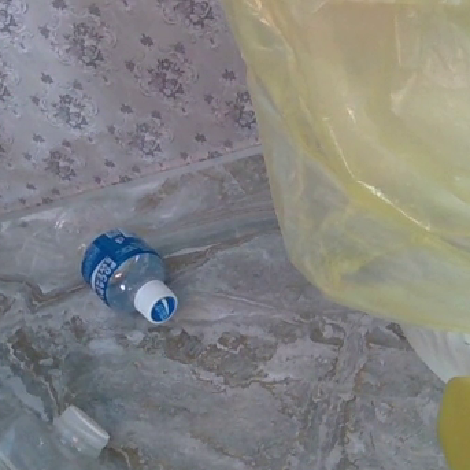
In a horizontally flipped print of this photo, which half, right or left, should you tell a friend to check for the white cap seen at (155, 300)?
right
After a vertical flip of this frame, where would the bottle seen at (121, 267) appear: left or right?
left
